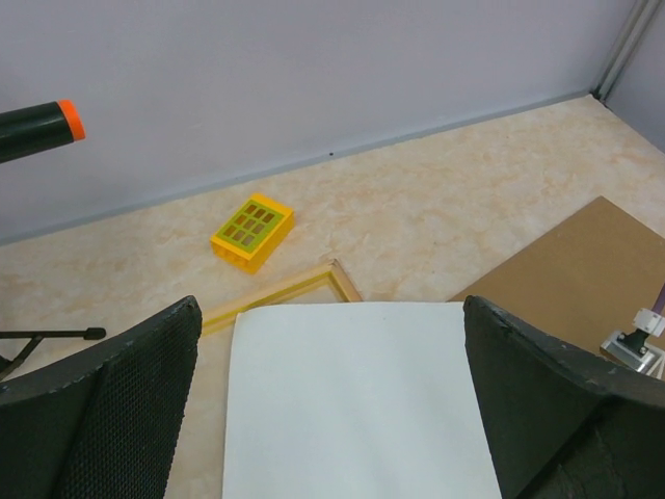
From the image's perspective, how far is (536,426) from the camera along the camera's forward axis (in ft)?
0.310

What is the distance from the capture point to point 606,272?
57.5 cm

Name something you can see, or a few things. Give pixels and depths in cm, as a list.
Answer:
- white sheet (356, 399): 47.3 cm

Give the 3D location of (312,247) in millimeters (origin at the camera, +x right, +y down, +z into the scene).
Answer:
(-27, -2, 596)

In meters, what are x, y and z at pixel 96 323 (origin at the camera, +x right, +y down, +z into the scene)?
(-0.278, 0.087, 0.524)

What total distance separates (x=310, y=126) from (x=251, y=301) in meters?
0.292

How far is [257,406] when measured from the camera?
1.533ft

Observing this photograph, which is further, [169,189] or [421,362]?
[169,189]

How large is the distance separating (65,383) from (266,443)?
40.6 cm

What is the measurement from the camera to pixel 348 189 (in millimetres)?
662

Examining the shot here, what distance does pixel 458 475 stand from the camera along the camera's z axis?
0.429 metres

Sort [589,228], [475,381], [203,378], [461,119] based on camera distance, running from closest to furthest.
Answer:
[475,381] < [203,378] < [589,228] < [461,119]

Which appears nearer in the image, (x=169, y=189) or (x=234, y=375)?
(x=234, y=375)

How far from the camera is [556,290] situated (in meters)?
0.558

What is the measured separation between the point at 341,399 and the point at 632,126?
759 mm

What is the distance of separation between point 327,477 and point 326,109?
1.596 feet

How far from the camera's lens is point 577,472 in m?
0.080

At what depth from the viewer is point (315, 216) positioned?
24.82 inches
